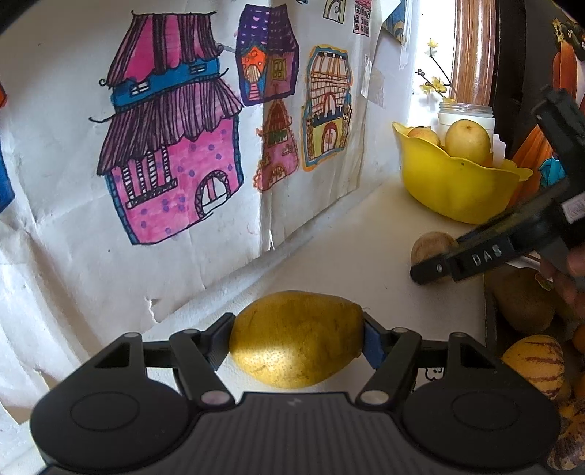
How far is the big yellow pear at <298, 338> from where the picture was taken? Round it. 0.12m
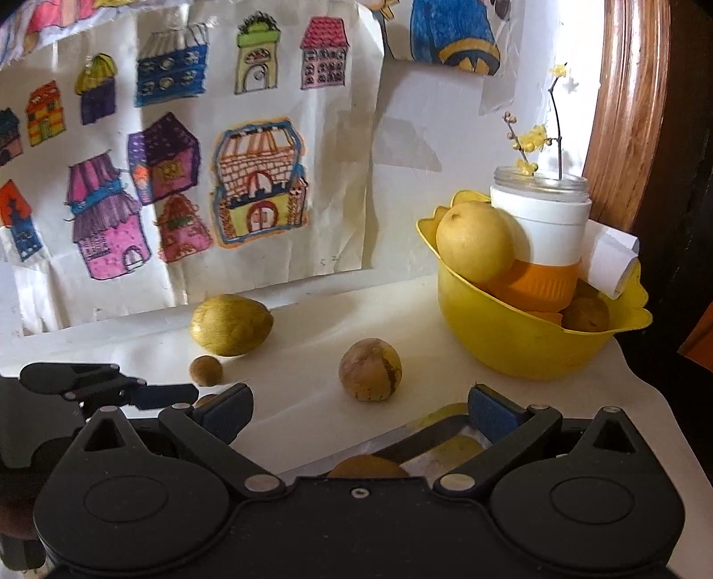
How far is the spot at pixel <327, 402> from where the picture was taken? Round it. 0.25m
